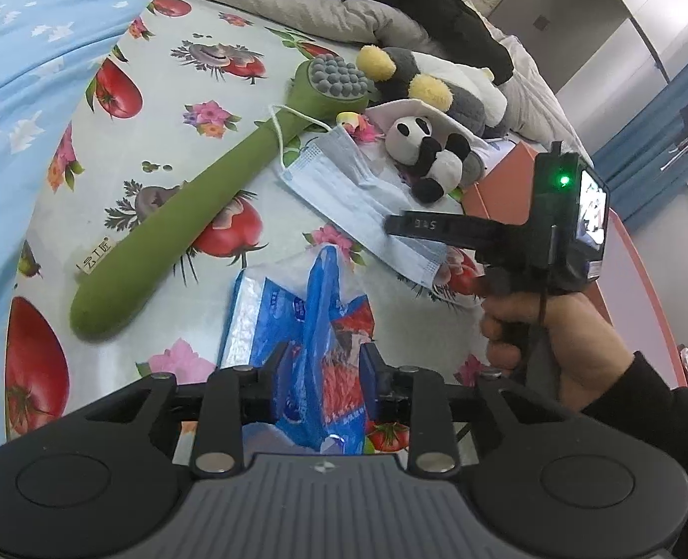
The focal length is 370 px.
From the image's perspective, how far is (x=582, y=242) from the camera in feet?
0.622

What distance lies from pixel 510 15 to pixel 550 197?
2.253 metres

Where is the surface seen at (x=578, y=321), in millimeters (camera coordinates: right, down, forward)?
(151, 28, 206)

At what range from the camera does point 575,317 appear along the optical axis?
8.15 inches

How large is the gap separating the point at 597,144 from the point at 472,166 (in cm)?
239.9

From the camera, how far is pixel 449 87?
0.419 meters

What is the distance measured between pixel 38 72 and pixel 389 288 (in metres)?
0.415

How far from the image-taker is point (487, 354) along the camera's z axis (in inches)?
10.34

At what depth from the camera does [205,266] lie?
9.87 inches

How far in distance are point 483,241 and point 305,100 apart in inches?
10.02

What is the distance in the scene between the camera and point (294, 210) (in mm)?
323

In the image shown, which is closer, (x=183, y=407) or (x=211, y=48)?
(x=183, y=407)

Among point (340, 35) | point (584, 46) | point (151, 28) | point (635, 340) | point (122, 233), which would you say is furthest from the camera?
point (584, 46)

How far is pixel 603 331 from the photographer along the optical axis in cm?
20.1

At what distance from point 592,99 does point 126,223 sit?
2.447 m

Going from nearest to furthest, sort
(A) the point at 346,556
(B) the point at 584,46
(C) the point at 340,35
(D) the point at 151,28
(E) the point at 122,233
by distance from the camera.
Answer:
(A) the point at 346,556 < (E) the point at 122,233 < (D) the point at 151,28 < (C) the point at 340,35 < (B) the point at 584,46

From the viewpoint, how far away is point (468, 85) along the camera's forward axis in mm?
459

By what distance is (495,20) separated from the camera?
5.457 feet

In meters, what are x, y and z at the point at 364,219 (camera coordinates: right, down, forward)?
(0.021, -0.058, 0.361)

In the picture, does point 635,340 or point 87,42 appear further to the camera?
point 635,340

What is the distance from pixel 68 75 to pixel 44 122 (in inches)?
2.97

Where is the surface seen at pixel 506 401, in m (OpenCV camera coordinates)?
(0.043, 0.033, 0.089)

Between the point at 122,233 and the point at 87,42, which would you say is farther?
the point at 87,42
